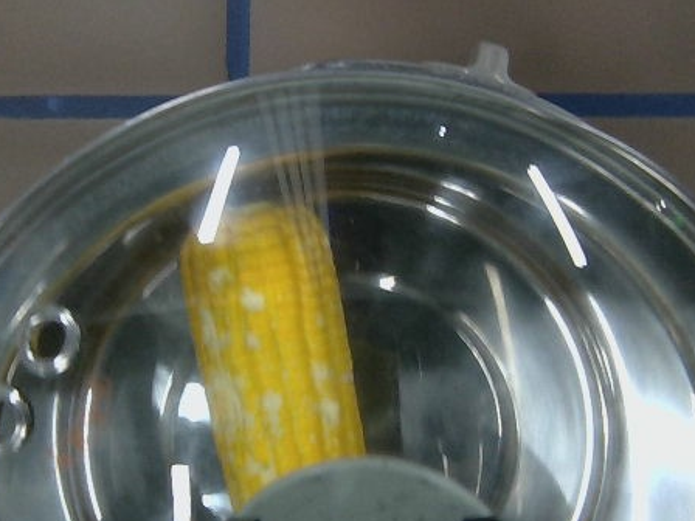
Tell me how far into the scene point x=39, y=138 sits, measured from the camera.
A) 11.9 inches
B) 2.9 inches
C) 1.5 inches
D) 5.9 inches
A
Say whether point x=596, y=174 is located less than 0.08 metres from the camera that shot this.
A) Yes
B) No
B
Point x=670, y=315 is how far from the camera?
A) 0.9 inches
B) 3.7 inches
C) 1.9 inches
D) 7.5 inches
D
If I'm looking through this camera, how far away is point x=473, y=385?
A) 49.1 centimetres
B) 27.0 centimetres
B
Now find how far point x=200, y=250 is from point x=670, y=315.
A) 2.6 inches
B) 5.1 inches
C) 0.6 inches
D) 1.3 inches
B
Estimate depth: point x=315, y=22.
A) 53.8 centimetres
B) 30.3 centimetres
B
